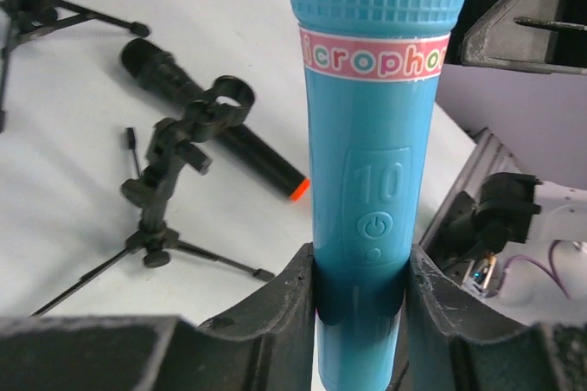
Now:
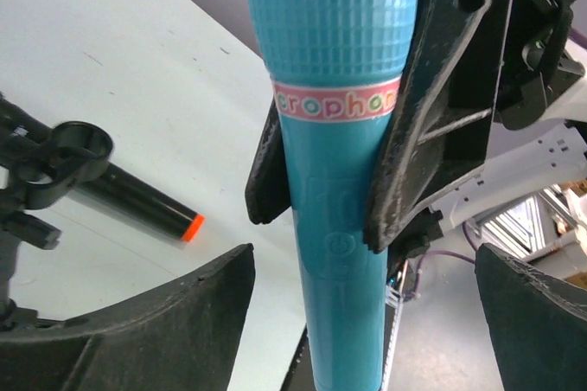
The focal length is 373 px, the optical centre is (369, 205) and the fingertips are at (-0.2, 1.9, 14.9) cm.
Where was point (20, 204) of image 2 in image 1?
[188, 134]
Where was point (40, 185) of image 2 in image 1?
[202, 122]
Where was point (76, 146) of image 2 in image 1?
[228, 96]
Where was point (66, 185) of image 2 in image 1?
[219, 126]
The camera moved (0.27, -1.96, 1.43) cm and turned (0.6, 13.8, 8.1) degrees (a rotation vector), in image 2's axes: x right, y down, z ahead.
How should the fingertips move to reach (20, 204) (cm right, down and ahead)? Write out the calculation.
Match in image 1: (188, 134)
Lens distortion: small
Corrected for the turn = (188, 134) rotated by (-0.6, -13.8, -8.1) degrees = (50, 164)
Shift in y = 164 − 204 = -40 px
Pixels from centre = 164 − 205 = -41 px
Depth = (focal length × move down − pixels from centre × move ahead) ÷ shift = (373 × (-1.96) − (-41) × 1.43) ÷ (-40) = (-731.08 − (-58.63)) ÷ (-40) = -672.45 ÷ (-40) = 16.8 cm
Right of the camera ≈ -15.9 cm
Down from the camera ≈ 0.0 cm
From the fingertips = (right, down, depth) − fingertips = (-15.9, 0.0, 16.8) − (-0.2, 1.9, 14.9) = (-15.7, -1.9, 1.9) cm
Would closing now pinch that exact spot? no
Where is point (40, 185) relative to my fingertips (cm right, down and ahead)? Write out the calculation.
Match in image 1: (202, 122)
Lens distortion: small
Corrected for the turn = (202, 122) rotated by (-0.6, -13.8, -8.1) degrees = (67, 148)
Shift in y = 148 − 185 = -37 px
Pixels from centre = 148 − 205 = -57 px
Depth = (focal length × move down − pixels from centre × move ahead) ÷ shift = (373 × (-1.96) − (-57) × 1.43) ÷ (-37) = (-731.08 − (-81.51)) ÷ (-37) = -649.57 ÷ (-37) = 17.6 cm
Right of the camera ≈ -15.7 cm
Down from the camera ≈ -1.0 cm
From the fingertips = (right, down, depth) − fingertips = (-15.7, -1.0, 17.6) − (-0.2, 1.9, 14.9) = (-15.5, -2.9, 2.7) cm
Would closing now pinch that exact spot? no
